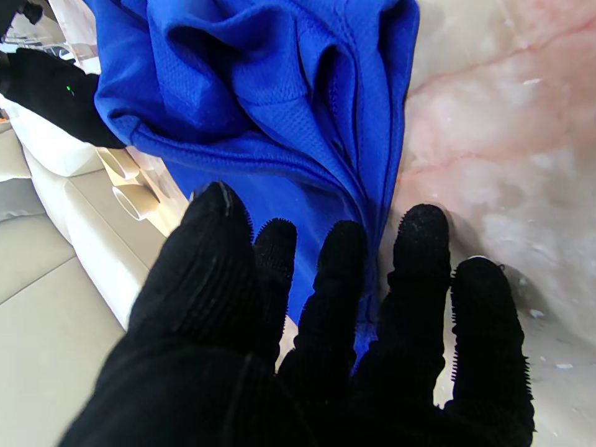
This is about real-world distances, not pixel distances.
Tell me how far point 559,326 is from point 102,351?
518mm

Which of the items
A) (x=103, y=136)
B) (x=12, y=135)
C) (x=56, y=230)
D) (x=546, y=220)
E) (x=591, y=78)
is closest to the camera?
(x=591, y=78)

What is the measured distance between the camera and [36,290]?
506 mm

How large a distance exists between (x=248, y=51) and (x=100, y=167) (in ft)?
2.442

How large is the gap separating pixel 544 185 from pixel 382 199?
0.054m

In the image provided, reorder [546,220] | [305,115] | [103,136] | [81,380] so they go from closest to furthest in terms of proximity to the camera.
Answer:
[546,220]
[305,115]
[103,136]
[81,380]

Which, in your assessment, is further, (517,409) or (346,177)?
(346,177)

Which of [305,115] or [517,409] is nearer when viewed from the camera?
[517,409]

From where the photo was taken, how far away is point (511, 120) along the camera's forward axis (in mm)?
97

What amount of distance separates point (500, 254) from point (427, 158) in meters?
0.041

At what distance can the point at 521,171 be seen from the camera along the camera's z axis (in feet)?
0.332

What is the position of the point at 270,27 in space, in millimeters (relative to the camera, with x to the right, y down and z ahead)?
(-10, -70, 122)

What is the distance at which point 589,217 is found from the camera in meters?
0.093

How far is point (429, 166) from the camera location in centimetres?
12.5

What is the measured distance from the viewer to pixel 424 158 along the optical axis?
0.125 meters

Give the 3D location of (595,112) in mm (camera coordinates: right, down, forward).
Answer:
(69, -26, 82)

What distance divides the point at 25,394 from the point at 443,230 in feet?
1.754

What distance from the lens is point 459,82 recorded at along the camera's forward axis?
10.3cm

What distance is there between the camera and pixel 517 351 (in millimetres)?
106

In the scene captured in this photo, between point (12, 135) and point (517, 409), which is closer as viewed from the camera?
point (517, 409)

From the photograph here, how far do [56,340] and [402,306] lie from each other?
1.737ft

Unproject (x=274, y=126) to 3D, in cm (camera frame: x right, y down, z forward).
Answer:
(-1.0, -3.9, 13.8)

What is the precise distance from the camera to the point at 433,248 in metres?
0.116
